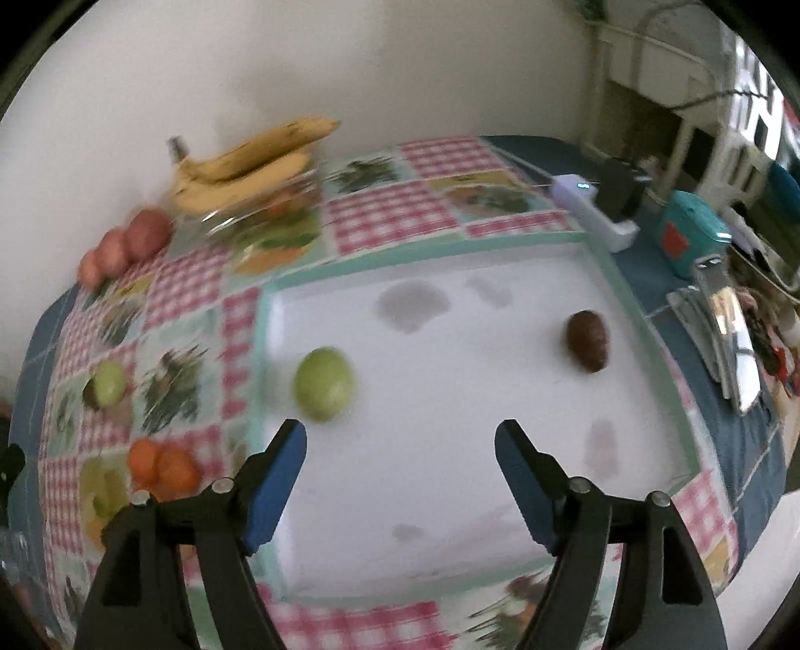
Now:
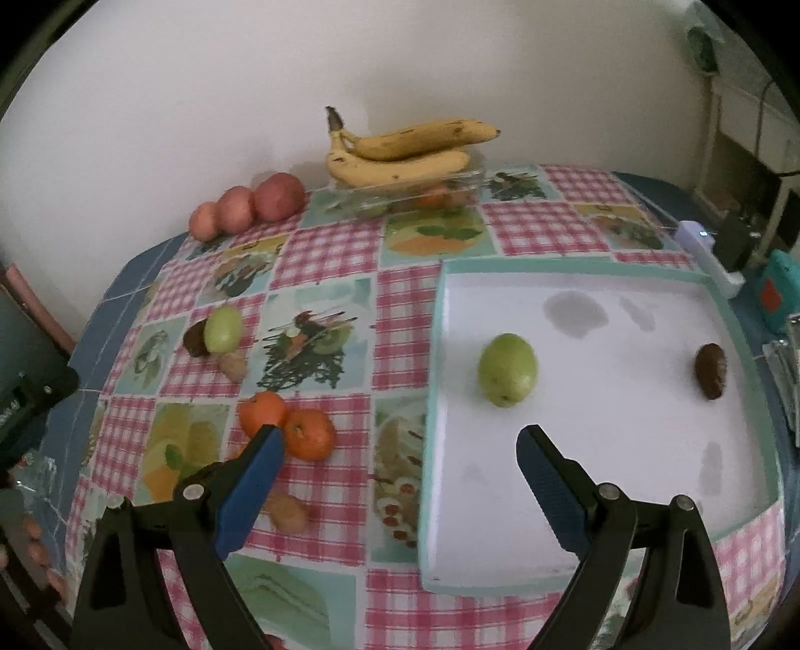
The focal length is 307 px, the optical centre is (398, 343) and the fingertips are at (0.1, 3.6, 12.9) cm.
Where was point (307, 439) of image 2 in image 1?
[175, 476]
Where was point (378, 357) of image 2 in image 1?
[226, 386]
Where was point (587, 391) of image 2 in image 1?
[421, 390]
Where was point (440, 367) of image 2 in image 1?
[264, 392]
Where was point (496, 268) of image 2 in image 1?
[321, 276]
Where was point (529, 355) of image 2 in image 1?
[342, 365]
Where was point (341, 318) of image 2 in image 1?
[195, 352]
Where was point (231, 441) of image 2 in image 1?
[131, 484]
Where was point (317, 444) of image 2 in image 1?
[184, 480]
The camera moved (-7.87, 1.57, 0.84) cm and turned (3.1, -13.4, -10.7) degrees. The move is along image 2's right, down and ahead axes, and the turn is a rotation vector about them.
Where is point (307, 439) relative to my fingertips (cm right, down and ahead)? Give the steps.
Match in image 1: (175, 476)
Lens distortion: too large to triangulate
Depth ≈ 18.6 cm
Right of the camera ≈ -5.9 cm
Down from the camera ≈ 6.2 cm
Offset = (right, down, depth) − fingertips = (-5.9, 6.2, 18.6) − (0.1, 3.6, 12.9) = (-6.0, 2.6, 5.7) cm
Would the fingertips close on that exact spot? no
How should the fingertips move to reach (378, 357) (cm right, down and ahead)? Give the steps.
Match in image 1: (226, 386)
Lens distortion: too large to triangulate
Depth ≈ 24.5 cm
Right of the camera = (x − centre x) × depth ÷ focal length = (378 − 398) × 24.5 ÷ 307 = -1.6 cm
Down from the camera = (y − centre y) × depth ÷ focal length = (357 − 343) × 24.5 ÷ 307 = 1.1 cm
Offset = (right, down, depth) − fingertips = (-1.6, 1.1, 24.5) − (0.1, 3.6, 12.9) = (-1.7, -2.5, 11.6) cm
Would the fingertips close on that exact spot? no
